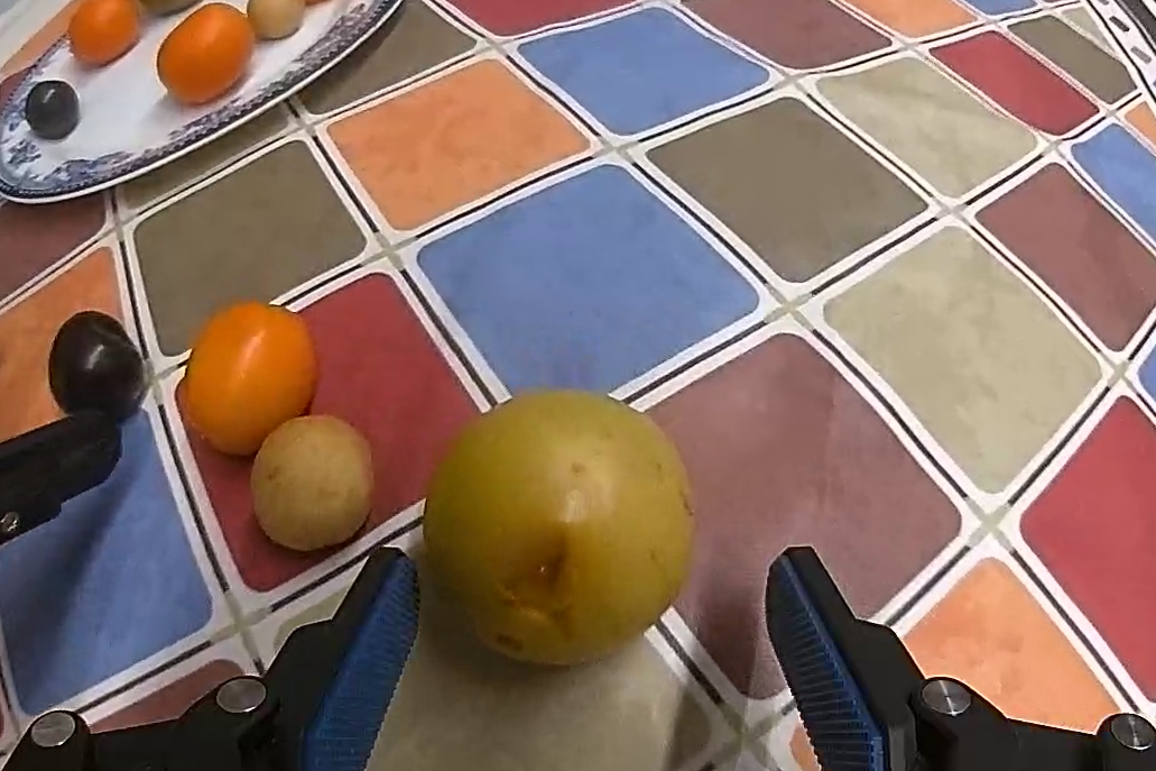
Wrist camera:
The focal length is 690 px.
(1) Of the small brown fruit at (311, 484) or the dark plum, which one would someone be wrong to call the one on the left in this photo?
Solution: The small brown fruit
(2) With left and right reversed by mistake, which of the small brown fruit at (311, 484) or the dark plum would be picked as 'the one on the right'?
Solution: The dark plum
